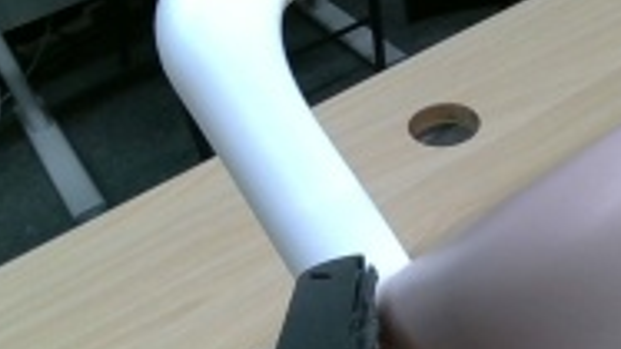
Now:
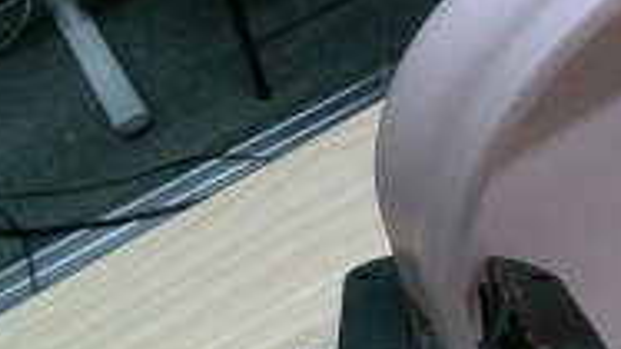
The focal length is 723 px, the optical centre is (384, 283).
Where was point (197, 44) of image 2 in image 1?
[155, 144]
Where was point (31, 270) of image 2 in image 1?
out of view
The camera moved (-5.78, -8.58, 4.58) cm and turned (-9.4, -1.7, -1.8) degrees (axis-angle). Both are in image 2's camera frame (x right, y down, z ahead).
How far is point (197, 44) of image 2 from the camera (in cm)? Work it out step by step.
Same point in image 1: (155, 144)
Lens distortion: small
Corrected for the turn = (155, 144) rotated by (9.4, 1.7, 1.8) degrees = (175, 10)
Parallax in y = 10 − 44 = -34 px
Pixels from centre = 10 − 283 = -273 px
Depth = (focal length × move down − pixels from centre × move ahead) ÷ parallax = (723 × (-8.58) − (-273) × 4.58) ÷ (-34) = (-6203.34 − (-1250.34)) ÷ (-34) = -4953 ÷ (-34) = 145.7 cm
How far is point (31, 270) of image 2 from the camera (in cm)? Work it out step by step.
Same point in image 1: out of view, so can't triangulate
Depth by eye ≈ 121.1 cm
